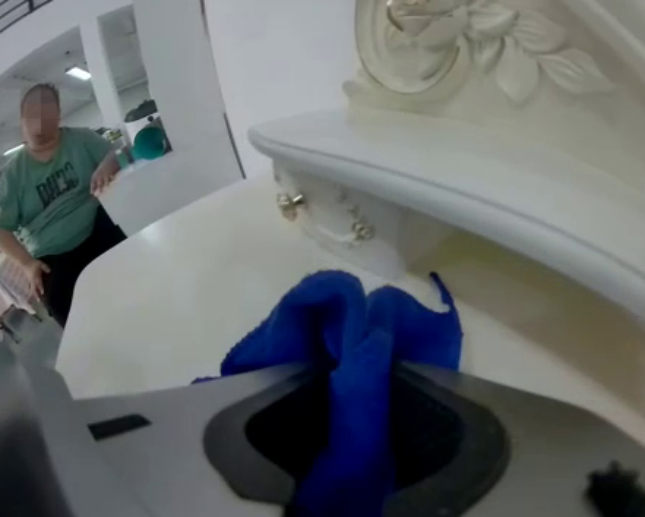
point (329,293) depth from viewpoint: 0.102 metres
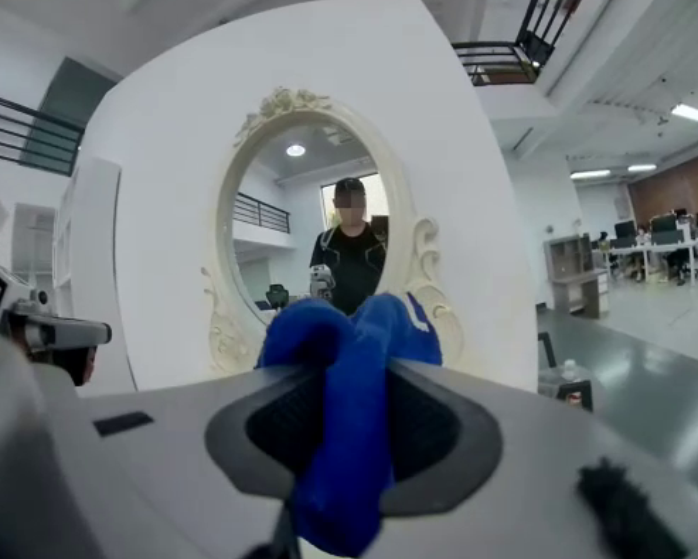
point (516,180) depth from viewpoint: 2.541 metres
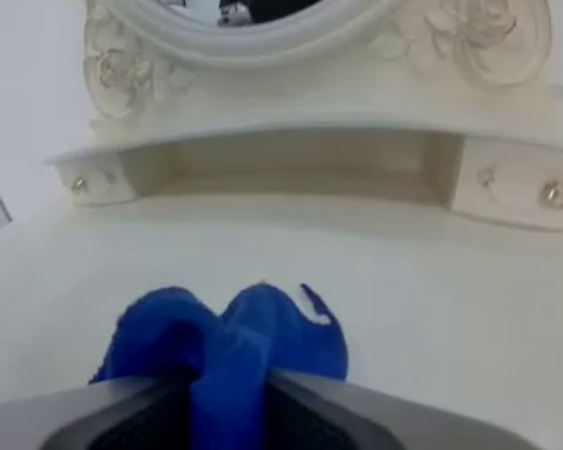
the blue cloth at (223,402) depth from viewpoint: 0.082 metres
